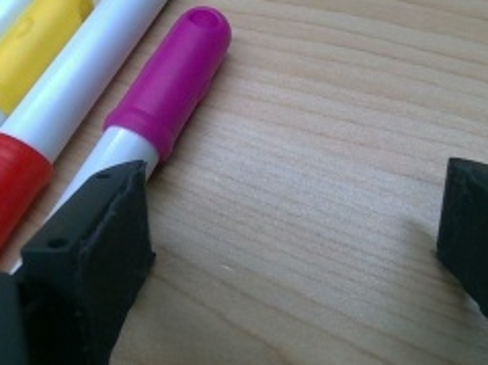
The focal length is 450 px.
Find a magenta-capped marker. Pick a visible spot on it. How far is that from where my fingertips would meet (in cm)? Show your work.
Where the fingertips would meet: at (290, 181), depth ~ 11.2 cm
Magenta-capped marker: at (148, 117), depth ~ 10.8 cm
Ahead = object depth - fingertip depth = 10.8 - 11.2 = -0.4 cm
Right of the fingertips ~ -3.5 cm
Down from the fingertips ~ -1.6 cm
Straight-line distance = sqrt(ahead**2 + right**2 + down**2) = sqrt((-0.4)**2 + (-3.5)**2 + (-1.6)**2) = 3.9 cm
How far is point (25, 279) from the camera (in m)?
0.06
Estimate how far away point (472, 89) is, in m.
0.13
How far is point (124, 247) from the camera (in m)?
0.07
